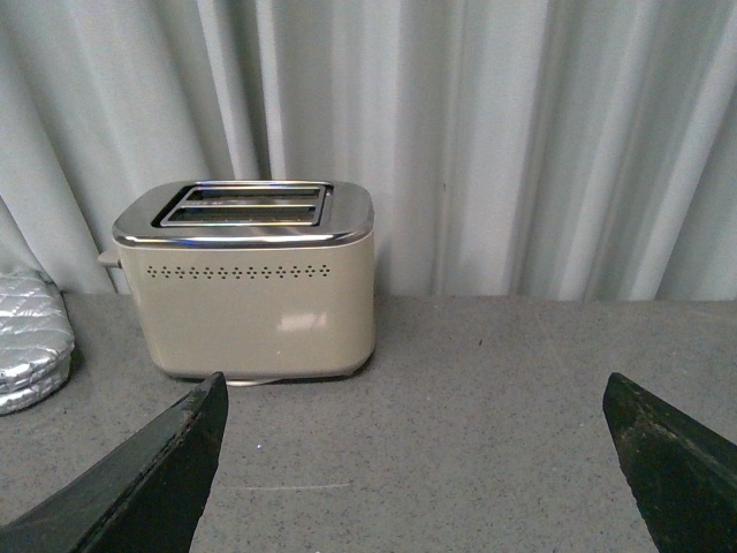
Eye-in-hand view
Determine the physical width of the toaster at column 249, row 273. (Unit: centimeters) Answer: 23.5 centimeters
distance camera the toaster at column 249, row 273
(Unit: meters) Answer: 0.419 meters
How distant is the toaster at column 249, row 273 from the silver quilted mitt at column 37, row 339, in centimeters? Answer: 27.9 centimeters
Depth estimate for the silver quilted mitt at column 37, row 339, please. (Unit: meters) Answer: 0.501 meters
